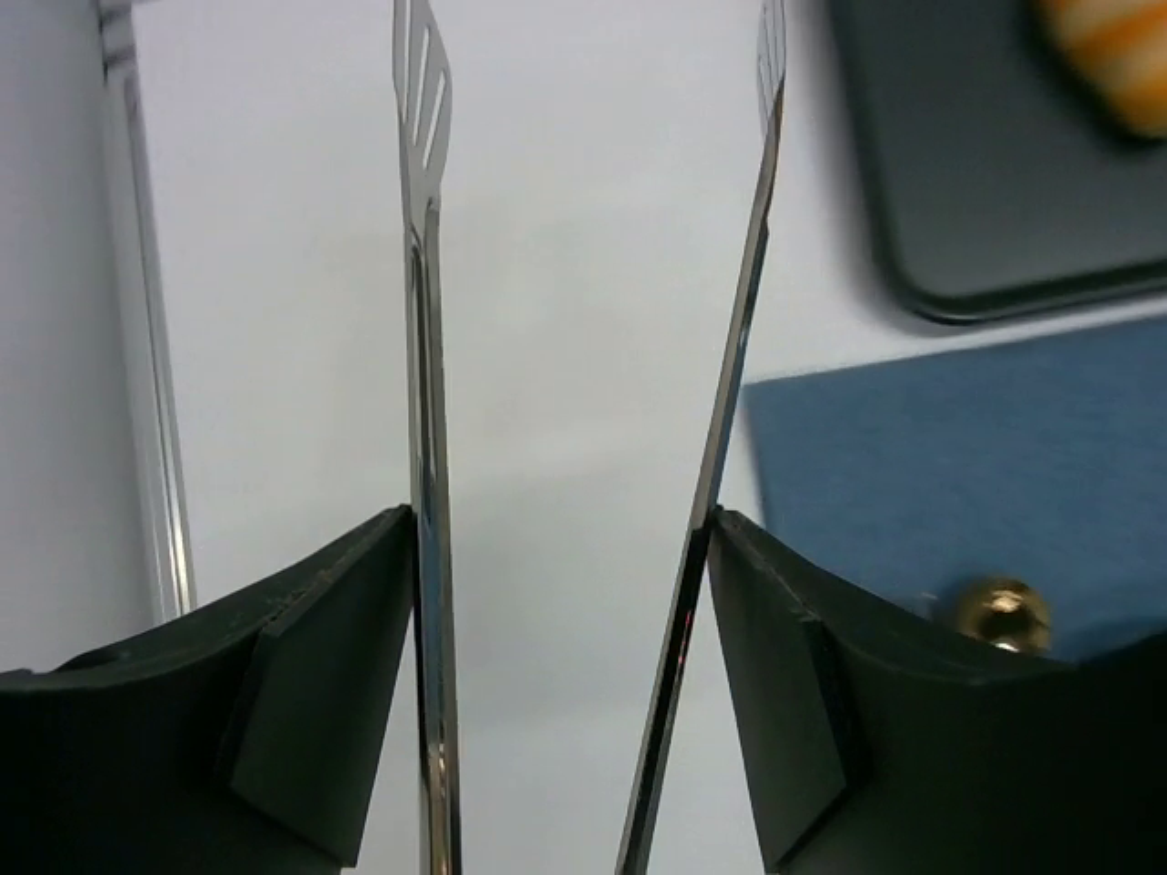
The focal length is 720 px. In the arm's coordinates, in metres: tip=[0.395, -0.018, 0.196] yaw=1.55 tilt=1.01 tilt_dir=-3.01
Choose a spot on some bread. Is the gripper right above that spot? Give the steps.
Bread: pixel (1113, 41)
Going straight down, the gripper lands at: (671, 525)
Gap right in the picture ≈ 0.181 m
Gap up in the picture ≈ 0.186 m
Picture right, in the arm's axes = (cos(yaw), sin(yaw)) = (cos(1.55), sin(1.55)) = (0.021, 1.000)
Picture up, in the arm's axes = (-sin(yaw), cos(yaw)) = (-1.000, 0.021)
Move = gap right × picture right + gap up × picture up = 0.181 × (0.021, 1.000) + 0.186 × (-1.000, 0.021) = (-0.182, 0.185) m
New position = tip + move = (0.395, -0.018) + (-0.182, 0.185) = (0.213, 0.167) m
Distance to move = √((-0.182)² + 0.185²) = 0.260 m
Lined up (within 0.02 m)? 0.260 ≥ 0.02, so no
